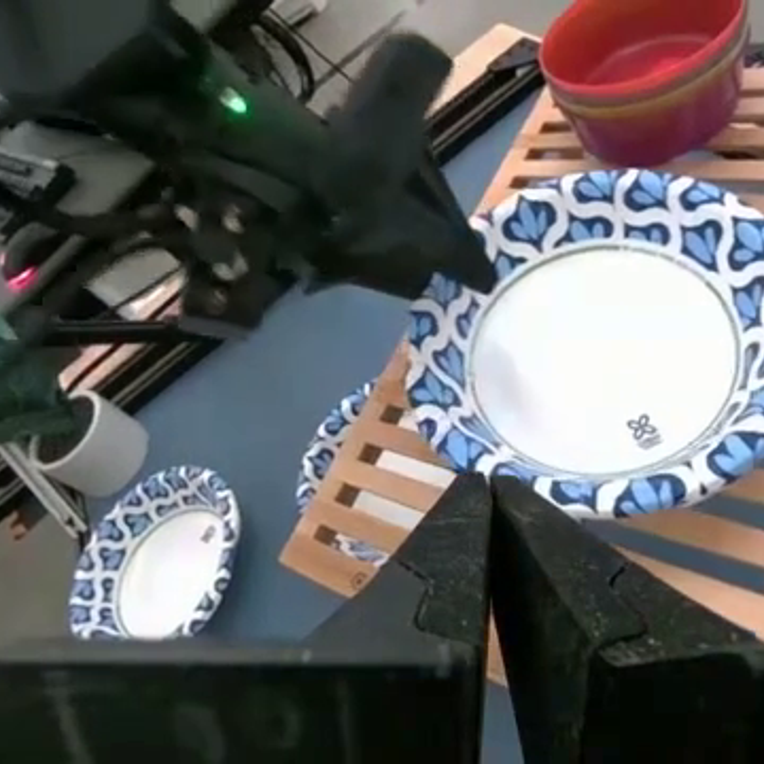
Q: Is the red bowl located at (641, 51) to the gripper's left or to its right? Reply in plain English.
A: Easy: right.
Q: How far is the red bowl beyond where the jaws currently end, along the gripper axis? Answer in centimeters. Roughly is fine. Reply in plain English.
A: About 41 cm, forward only.
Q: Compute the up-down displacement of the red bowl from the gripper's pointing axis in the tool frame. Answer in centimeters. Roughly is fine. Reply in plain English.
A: It's 10 cm up.
